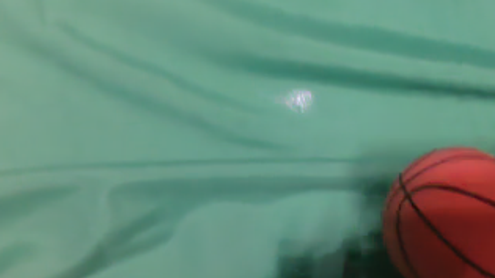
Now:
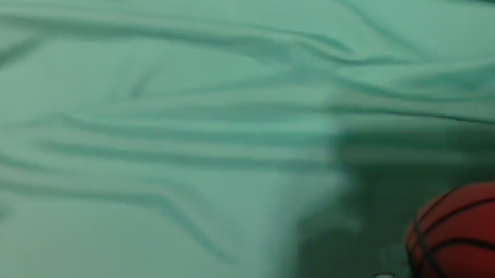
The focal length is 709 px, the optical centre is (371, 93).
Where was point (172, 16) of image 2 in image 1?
[346, 165]
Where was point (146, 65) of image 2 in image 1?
[315, 231]
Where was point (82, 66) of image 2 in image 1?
[234, 237]
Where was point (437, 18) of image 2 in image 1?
out of view
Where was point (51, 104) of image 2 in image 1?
out of view
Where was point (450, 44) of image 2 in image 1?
out of view
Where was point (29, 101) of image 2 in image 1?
out of view
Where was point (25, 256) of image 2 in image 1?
out of view
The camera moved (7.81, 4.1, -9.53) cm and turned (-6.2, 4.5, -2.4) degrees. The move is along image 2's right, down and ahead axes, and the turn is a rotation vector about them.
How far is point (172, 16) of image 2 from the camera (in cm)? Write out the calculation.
In image 1: (346, 165)
Lens distortion: small
With the camera's turn undone = (346, 165) rotated by (6.2, -4.5, 2.4) degrees = (289, 86)
Shift in x = 289 − 172 = 117 px
Pixels from centre = 289 − 371 = -82 px
Depth = (focal length × move right − pixels from centre × move ahead) / shift = (709 × 7.81 − (-82) × (-9.53)) / 117 = (5537.29 − 781.46) / 117 = 4755.83 / 117 = 40.6 cm
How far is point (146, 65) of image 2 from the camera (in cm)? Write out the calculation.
In image 1: (315, 231)
Lens distortion: small
With the camera's turn undone = (315, 231) rotated by (6.2, -4.5, 2.4) degrees = (256, 150)
Shift in x = 256 − 146 = 110 px
Pixels from centre = 256 − 371 = -115 px
Depth = (focal length × move right − pixels from centre × move ahead) / shift = (709 × 7.81 − (-115) × (-9.53)) / 110 = (5537.29 − 1095.95) / 110 = 4441.34 / 110 = 40.4 cm
